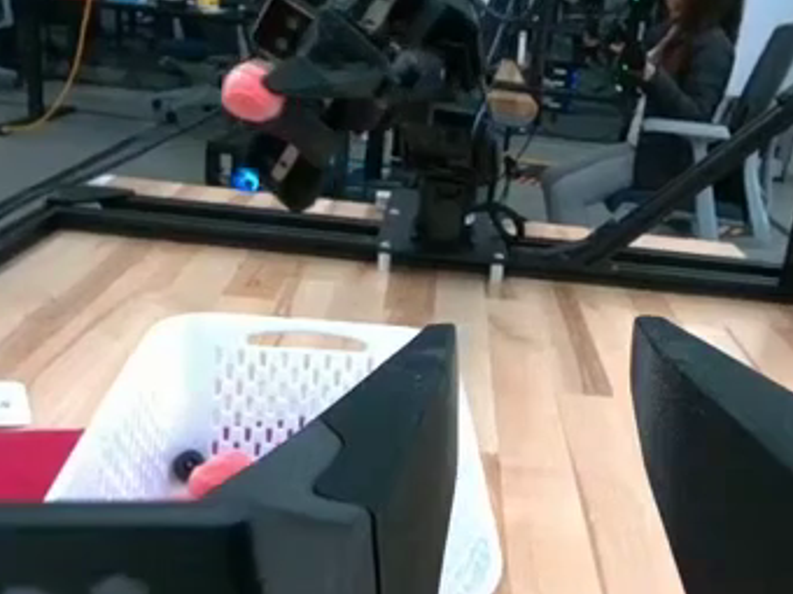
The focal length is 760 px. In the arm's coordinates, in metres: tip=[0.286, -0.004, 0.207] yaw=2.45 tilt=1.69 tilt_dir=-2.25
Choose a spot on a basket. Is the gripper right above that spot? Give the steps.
Basket: at (227, 392)
Where the gripper would land: below the picture
Error right in the picture ≈ -0.127 m
Error up in the picture ≈ 0.282 m
Picture right, in the arm's axes = (cos(yaw), sin(yaw)) = (cos(2.45), sin(2.45)) = (-0.770, 0.638)
Picture up, in the arm's axes = (-sin(yaw), cos(yaw)) = (-0.638, -0.770)
Move = error right * picture right + error up * picture up = -0.127 * (-0.770, 0.638) + 0.282 * (-0.638, -0.770) = (-0.082, -0.298) m
Goal = tip + move = (0.286, -0.004) + (-0.082, -0.298) = (0.204, -0.302) m
Distance to move = sqrt((-0.082)^2 + (-0.298)^2) = 0.309 m
Lined up (within 0.02 m)? 0.309 >= 0.02, so no
